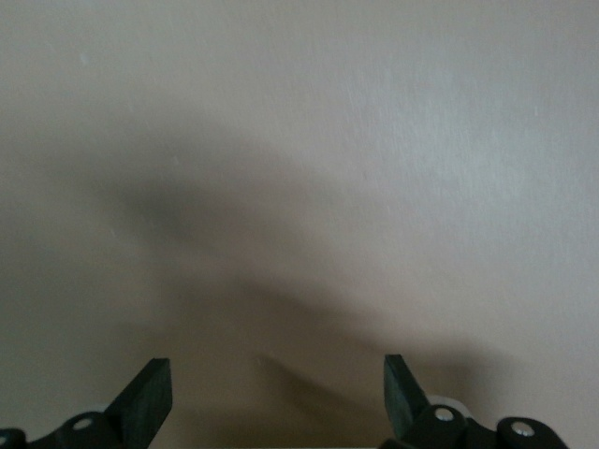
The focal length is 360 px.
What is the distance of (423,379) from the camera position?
193mm

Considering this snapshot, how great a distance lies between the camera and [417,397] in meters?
0.116

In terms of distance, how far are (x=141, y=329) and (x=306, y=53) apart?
0.165 metres

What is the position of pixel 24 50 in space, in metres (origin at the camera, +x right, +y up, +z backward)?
(-0.132, 0.085, -0.172)

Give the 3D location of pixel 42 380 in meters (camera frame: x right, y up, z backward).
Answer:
(-0.149, -0.087, -0.206)

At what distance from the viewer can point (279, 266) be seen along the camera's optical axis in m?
0.186

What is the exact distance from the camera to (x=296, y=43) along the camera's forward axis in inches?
6.51

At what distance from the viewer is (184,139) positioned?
176 millimetres

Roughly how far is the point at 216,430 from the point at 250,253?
10.8 cm

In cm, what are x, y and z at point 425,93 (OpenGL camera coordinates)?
(5.7, 6.3, -16.7)

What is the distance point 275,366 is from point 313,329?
0.098 feet

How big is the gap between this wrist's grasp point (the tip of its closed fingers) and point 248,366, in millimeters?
40

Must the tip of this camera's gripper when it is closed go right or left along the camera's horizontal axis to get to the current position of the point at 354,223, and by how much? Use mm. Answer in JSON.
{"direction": "right", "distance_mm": 36}

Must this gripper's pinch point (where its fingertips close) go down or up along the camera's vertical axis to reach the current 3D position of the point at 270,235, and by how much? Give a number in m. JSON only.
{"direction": "up", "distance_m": 0.059}

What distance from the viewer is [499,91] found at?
0.165 metres

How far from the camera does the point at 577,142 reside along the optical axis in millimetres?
167

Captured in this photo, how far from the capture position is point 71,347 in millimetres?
201

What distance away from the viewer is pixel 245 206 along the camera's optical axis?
0.181 metres

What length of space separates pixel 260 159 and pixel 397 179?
6.7cm

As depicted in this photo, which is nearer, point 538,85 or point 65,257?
point 538,85

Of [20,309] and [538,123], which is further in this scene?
[20,309]

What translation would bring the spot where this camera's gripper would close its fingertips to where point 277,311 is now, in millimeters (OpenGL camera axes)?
(-3, 19, -26)

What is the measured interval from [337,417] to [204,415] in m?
0.075

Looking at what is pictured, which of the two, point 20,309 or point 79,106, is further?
point 20,309

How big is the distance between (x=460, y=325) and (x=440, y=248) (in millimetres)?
43
